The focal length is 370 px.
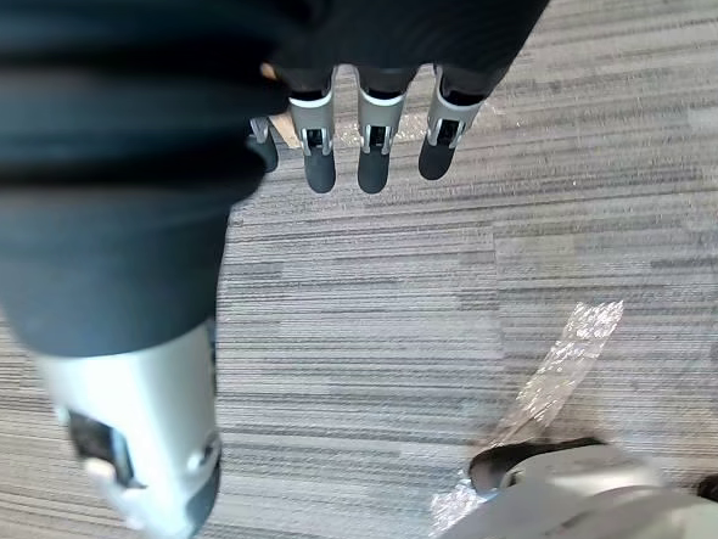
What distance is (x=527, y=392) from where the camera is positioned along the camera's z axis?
51.4 cm

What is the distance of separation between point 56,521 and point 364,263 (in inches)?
26.44

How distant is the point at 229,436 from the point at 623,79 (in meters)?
0.834

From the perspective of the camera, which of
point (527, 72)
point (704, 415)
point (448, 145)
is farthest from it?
point (527, 72)

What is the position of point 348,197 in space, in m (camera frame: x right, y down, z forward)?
(-0.018, -0.121, 0.620)

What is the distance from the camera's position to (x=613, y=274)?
0.531m

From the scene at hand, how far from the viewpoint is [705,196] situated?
532mm

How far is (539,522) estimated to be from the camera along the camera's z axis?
25.8 cm

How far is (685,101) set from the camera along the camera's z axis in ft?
1.858

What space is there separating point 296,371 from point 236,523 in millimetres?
239

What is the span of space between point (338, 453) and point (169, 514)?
1.683ft

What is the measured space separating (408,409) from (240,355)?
27.6 centimetres

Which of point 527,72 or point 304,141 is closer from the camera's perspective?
point 304,141

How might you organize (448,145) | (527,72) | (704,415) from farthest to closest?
(527,72), (704,415), (448,145)

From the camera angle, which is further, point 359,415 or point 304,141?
point 359,415

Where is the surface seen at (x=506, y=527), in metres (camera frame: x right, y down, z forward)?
(0.106, 0.186, 0.263)

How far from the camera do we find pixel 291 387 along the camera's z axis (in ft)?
1.844

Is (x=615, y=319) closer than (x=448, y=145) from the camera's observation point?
No

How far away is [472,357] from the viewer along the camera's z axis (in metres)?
0.536

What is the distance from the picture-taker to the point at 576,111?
597 millimetres

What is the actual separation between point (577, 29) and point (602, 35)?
41 mm

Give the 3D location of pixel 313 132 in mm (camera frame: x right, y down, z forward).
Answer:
(-18, -55, 148)

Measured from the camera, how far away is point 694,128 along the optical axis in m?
0.556
